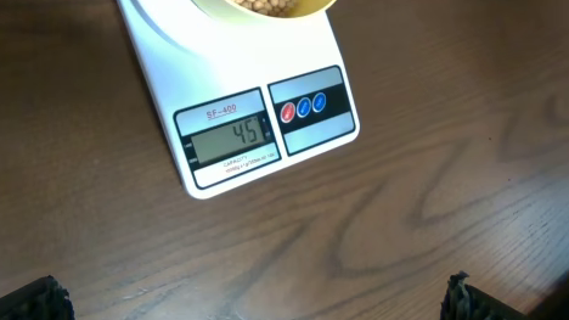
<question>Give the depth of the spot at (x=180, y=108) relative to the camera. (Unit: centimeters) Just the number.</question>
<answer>25.8</answer>
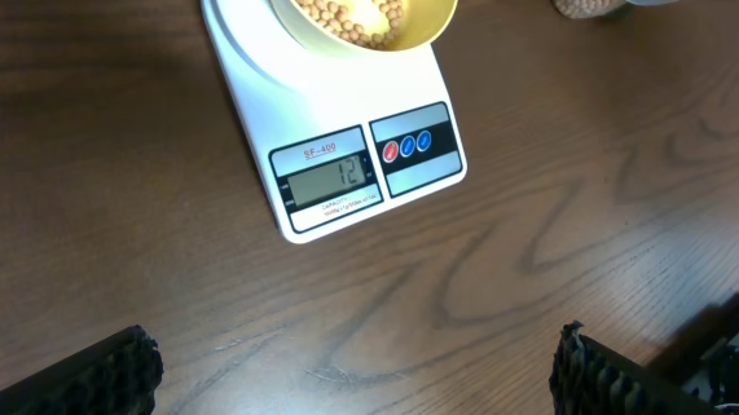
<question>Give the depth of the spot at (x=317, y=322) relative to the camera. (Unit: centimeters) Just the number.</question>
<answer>28.1</answer>
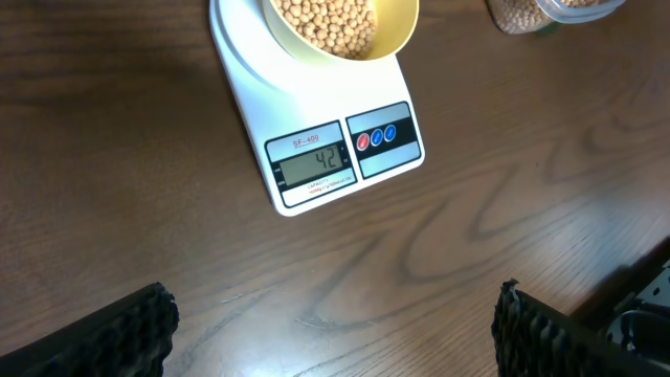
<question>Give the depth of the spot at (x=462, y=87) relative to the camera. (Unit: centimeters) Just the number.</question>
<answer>37.3</answer>
